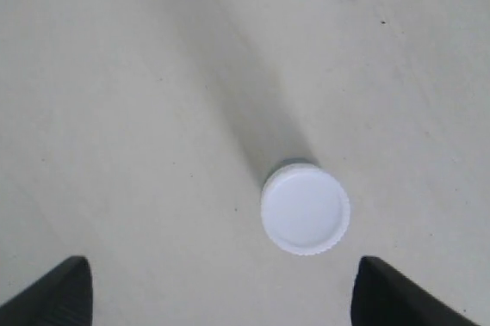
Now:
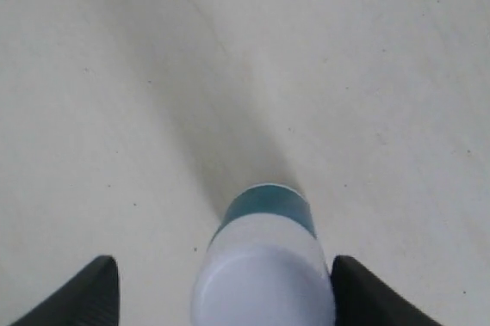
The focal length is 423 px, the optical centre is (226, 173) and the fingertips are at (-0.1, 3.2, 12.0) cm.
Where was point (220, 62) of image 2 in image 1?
[255, 71]
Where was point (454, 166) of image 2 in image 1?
[418, 143]
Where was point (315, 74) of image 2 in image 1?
[322, 80]
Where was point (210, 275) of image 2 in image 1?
[272, 189]
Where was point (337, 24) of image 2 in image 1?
[335, 46]
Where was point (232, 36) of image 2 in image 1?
[263, 53]
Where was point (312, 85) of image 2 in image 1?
[320, 88]
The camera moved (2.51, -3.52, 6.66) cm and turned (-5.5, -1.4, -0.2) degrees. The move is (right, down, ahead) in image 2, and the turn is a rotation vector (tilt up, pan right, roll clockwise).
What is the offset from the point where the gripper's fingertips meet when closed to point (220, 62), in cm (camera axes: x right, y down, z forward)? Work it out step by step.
In image 1: (255, 71)
Lens distortion: small
With the camera's turn undone = (255, 71) rotated by (5.5, 1.4, 0.2) degrees = (267, 27)
Shift in x = 267 - 220 = 47 px
Pixels from centre = 267 - 226 = 41 px
Depth = (focal length * move right - pixels from centre * move ahead) / shift = (423 * 2.51 - 41 * 6.66) / 47 = (1061.73 - 273.06) / 47 = 788.67 / 47 = 16.8 cm
Right of the camera = (x - centre x) * depth / focal length = (220 - 226) * 16.8 / 423 = -0.2 cm
Down from the camera = (y - centre y) * depth / focal length = (62 - 173) * 16.8 / 423 = -4.4 cm
From the fingertips = (right, down, depth) - fingertips = (-0.2, -4.4, 16.8) - (-0.1, 3.2, 12.0) = (-0.1, -7.6, 4.8) cm
Between the fingers? no
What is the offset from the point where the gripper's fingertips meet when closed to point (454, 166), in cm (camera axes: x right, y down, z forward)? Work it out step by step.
In image 1: (418, 143)
Lens distortion: small
With the camera's turn undone = (418, 143) rotated by (5.5, 1.4, 0.2) degrees = (433, 102)
Shift in y = 102 - 166 = -64 px
Pixels from centre = 102 - 173 = -71 px
Depth = (focal length * move down - pixels from centre * move ahead) / shift = (423 * (-3.52) - (-71) * 6.66) / (-64) = (-1488.96 - (-472.86)) / (-64) = -1016.1 / (-64) = 15.9 cm
Right of the camera ~ 8.4 cm
Down from the camera ~ -0.3 cm
From the fingertips = (right, down, depth) - fingertips = (8.4, -0.3, 15.9) - (-0.1, 3.2, 12.0) = (8.5, -3.5, 3.9) cm
Between the fingers? no
